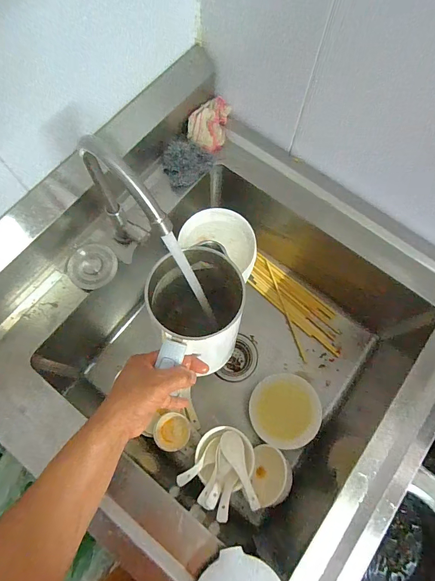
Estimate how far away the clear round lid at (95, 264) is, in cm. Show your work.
Edges: (66, 267), (117, 267)
Actual span ≈ 8.8 cm
Span in the image = 117 − 66 = 51 px
Focal length ≈ 340 px
Distance from the camera = focal length × actual span / span in the image = 340 × 8.8 / 51 = 58.7 cm
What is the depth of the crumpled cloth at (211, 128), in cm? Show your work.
Edges: (214, 97), (214, 153)
Actual span ≈ 11.0 cm
Span in the image = 153 − 97 = 56 px
Distance from the camera = focal length × actual span / span in the image = 340 × 11.0 / 56 = 66.8 cm
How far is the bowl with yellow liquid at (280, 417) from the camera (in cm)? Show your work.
Edges: (285, 373), (285, 450)
Actual span ≈ 16.7 cm
Span in the image = 450 − 373 = 77 px
Distance from the camera = focal length × actual span / span in the image = 340 × 16.7 / 77 = 73.7 cm
